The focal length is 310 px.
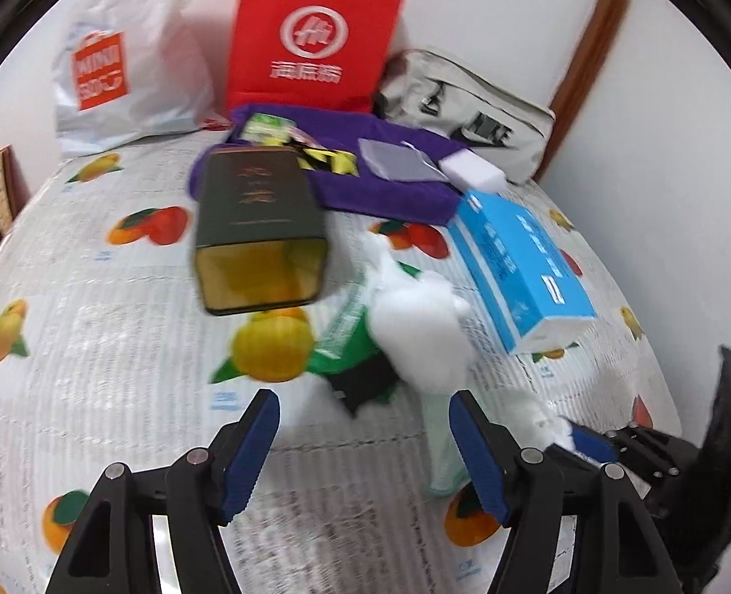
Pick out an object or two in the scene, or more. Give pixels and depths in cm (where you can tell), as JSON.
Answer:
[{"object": "purple towel", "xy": [394, 188], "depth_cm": 27.9}, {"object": "crumpled white tissue wad", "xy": [422, 326], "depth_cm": 17.3}, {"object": "dark green tin", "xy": [259, 233], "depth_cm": 15.4}, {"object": "white Miniso bag", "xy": [114, 79]}, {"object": "green wrapper", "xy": [341, 341], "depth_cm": 19.8}, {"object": "blue tissue pack", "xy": [516, 263], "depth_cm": 22.2}]

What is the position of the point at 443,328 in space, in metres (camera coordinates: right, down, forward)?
(0.044, 0.018, 0.171)

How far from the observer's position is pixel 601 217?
0.540 m

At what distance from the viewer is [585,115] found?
0.513m

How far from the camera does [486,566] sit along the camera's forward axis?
11.9cm

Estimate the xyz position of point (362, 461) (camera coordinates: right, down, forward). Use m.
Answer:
(-0.001, 0.090, 0.152)

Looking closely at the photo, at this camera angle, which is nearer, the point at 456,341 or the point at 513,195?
the point at 456,341

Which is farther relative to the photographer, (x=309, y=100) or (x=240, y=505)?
(x=309, y=100)

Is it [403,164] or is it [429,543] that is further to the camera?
[403,164]

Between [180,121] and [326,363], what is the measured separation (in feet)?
1.235

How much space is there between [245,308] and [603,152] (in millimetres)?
788

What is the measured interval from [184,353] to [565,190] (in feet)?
2.731

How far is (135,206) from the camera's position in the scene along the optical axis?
227 millimetres

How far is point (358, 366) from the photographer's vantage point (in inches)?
7.36

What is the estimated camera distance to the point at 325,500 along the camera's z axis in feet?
0.435

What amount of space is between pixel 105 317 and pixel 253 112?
1.067ft

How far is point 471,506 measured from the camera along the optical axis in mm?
146

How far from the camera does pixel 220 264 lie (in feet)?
0.505
